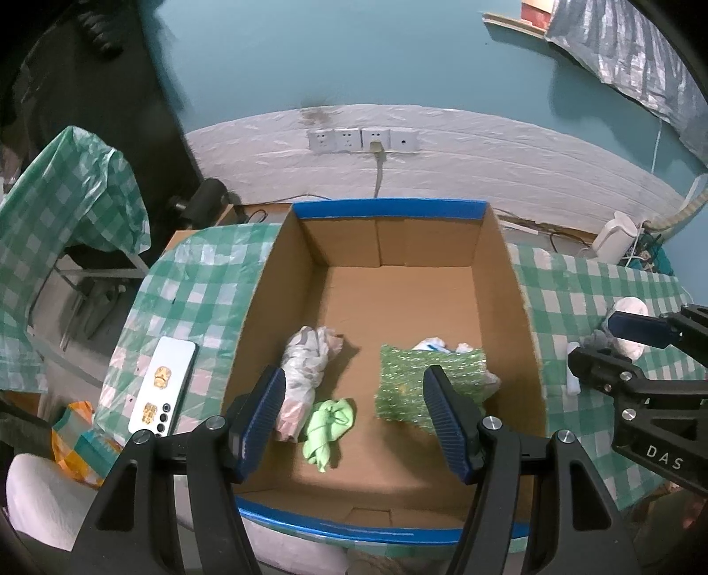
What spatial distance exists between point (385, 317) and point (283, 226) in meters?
0.16

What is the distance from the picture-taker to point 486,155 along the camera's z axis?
2.251 ft

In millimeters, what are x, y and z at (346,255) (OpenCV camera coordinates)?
(-7, -56, 356)

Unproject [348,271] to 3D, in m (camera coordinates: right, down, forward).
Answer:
(-0.005, -0.036, 0.367)

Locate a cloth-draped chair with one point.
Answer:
[66,199]

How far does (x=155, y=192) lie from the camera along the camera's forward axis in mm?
707

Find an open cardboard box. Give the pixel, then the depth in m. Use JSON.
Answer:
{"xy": [390, 207], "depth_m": 0.282}

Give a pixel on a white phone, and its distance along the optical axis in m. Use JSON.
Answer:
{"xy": [163, 389], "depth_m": 0.287}

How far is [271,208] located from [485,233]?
934 millimetres

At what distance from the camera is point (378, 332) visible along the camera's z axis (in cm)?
31.4

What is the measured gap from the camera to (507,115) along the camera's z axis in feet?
1.81

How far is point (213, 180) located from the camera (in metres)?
0.86

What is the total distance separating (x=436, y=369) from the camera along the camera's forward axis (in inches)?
4.20

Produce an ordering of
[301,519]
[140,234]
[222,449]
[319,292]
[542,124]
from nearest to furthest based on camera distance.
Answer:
1. [222,449]
2. [301,519]
3. [319,292]
4. [140,234]
5. [542,124]

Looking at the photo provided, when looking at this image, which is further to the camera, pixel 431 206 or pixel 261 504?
pixel 431 206

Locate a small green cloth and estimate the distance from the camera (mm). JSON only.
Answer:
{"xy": [329, 422], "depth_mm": 243}

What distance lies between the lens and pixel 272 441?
0.24 m

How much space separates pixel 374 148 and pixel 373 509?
0.86m

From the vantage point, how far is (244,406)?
0.08 m

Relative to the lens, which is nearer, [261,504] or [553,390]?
[261,504]

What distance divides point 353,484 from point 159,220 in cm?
98.6
